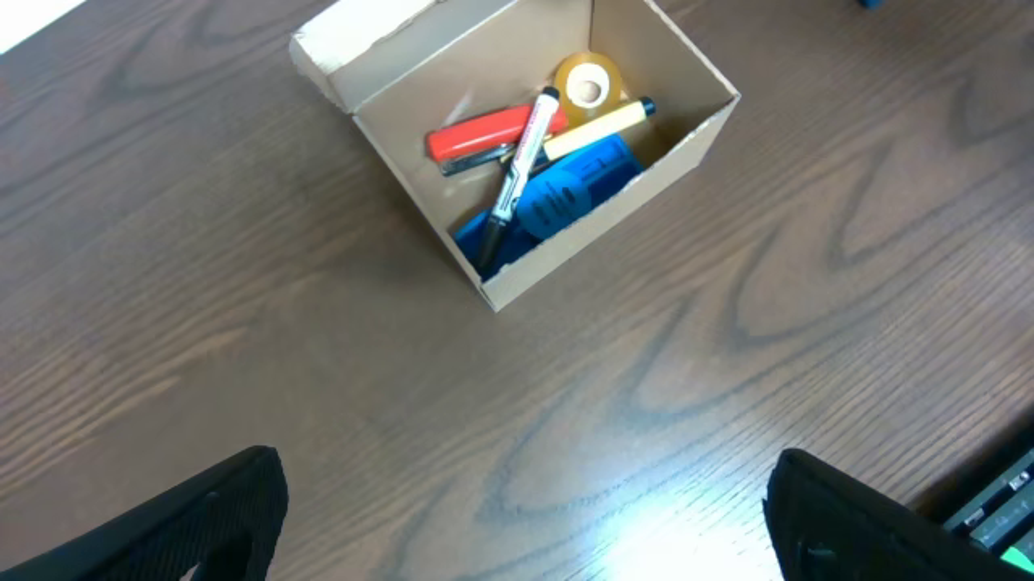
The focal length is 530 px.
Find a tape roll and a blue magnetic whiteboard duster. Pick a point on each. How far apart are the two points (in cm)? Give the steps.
Tape roll: pixel (587, 81), depth ≈ 40.1 cm
Blue magnetic whiteboard duster: pixel (593, 171), depth ≈ 37.7 cm
Difference in the image plane ≈ 7.5 cm
Depth difference = 40.1 - 37.7 = 2.4 cm
Straight-line distance = √(difference in the image plane² + depth difference²) = √(7.5² + 2.4²) = 7.9 cm
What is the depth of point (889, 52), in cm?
40.9
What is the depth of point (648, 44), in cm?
34.2
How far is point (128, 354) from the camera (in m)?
0.396
